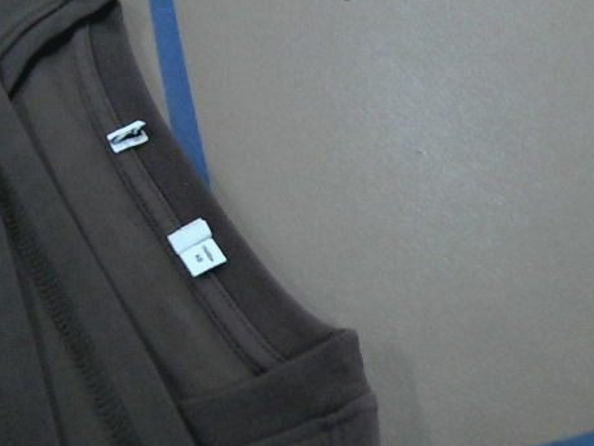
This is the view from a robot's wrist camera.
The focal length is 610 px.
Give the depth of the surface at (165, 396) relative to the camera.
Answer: 7.3 in
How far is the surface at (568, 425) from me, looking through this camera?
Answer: 6.7 in
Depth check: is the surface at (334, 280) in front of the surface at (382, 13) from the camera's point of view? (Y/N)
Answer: Y
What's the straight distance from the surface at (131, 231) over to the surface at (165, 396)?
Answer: 2.3 in
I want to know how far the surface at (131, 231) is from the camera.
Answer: 8.3 in
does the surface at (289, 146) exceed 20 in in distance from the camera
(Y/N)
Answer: N
